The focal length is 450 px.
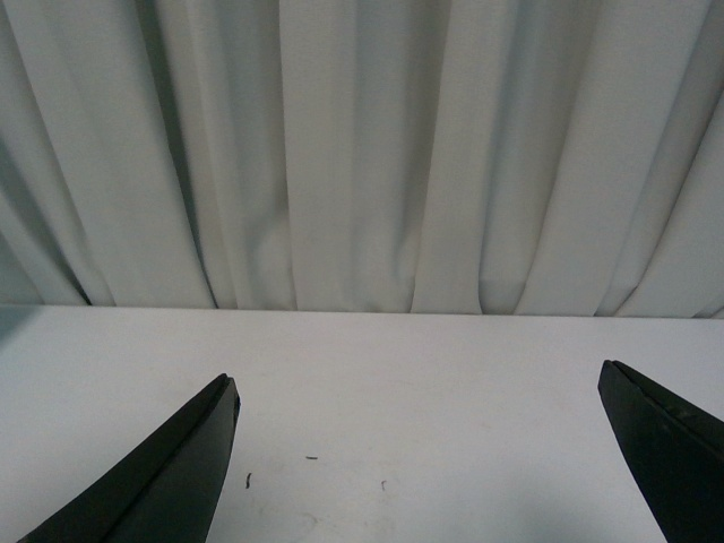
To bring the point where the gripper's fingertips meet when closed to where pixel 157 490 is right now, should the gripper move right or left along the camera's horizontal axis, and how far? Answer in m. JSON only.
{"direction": "left", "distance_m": 0.039}

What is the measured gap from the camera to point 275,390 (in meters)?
0.456

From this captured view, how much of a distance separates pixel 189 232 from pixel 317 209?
15.9cm

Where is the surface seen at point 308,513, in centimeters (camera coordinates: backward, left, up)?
(-34.3, 4.1, -18.1)

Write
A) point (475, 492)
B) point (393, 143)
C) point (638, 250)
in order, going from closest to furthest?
1. point (475, 492)
2. point (393, 143)
3. point (638, 250)

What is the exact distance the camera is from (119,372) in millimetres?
480

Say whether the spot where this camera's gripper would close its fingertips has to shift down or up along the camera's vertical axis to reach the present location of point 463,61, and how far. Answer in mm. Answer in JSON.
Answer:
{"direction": "up", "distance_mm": 201}

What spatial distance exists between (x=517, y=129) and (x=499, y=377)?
249 mm

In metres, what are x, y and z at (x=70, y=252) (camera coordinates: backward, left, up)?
(-0.540, 0.352, 0.029)

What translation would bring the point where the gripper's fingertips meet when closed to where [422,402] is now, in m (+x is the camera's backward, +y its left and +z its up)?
(-0.341, -0.051, -0.100)

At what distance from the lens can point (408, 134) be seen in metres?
0.430

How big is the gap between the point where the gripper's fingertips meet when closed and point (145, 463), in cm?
5.2

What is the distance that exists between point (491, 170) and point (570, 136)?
7.5 cm

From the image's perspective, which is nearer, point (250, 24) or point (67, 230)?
point (250, 24)

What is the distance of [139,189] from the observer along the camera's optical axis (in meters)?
0.472

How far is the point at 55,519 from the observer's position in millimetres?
62

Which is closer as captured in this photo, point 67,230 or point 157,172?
point 157,172

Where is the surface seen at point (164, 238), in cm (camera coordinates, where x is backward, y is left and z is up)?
(-51.3, 22.6, 4.4)

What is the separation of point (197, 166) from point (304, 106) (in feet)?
0.483

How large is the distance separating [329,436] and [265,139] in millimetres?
289

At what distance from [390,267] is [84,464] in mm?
350

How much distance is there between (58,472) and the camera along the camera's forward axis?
0.377 meters

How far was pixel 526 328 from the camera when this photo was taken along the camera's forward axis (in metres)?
0.540

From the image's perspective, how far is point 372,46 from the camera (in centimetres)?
37.8

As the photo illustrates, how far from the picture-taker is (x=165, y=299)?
0.577 meters

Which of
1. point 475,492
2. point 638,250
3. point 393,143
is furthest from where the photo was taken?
point 638,250

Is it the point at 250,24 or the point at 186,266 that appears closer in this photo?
the point at 250,24
